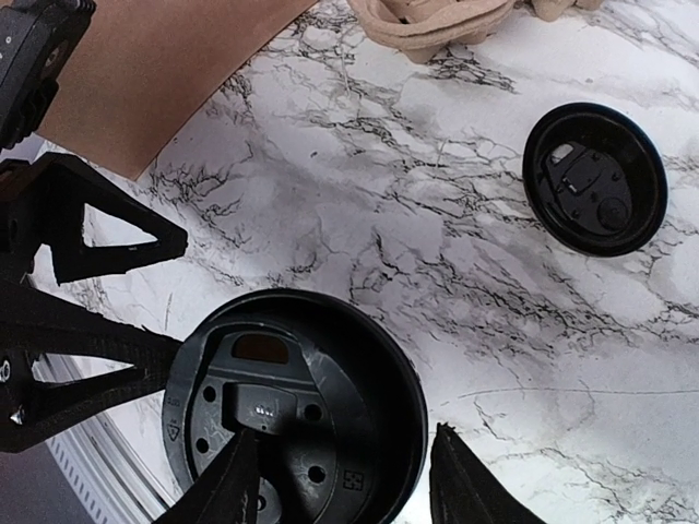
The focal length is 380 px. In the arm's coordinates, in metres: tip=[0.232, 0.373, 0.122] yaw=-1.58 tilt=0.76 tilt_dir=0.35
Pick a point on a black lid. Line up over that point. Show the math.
Black lid: pixel (593, 174)
Where the gripper would land: (344, 449)
Offset right in the image: about 0.120 m
Offset up in the image: about 0.118 m
Image right, in the arm's axes = (cos(yaw), sin(yaw)) = (cos(-1.58), sin(-1.58)) = (-0.009, -1.000)
Image up, in the arm's axes = (-sin(yaw), cos(yaw)) = (1.000, -0.009)
Move = offset right * image right + offset up * image up = 0.120 * (-0.009, -1.000) + 0.118 * (1.000, -0.009) = (0.117, -0.121) m
New position = tip + move = (0.232, 0.373) + (0.117, -0.121) = (0.349, 0.252) m
Distance to move = sqrt(0.117^2 + (-0.121)^2) = 0.168 m
Lined up already (within 0.02 m)? 0.168 >= 0.02, so no
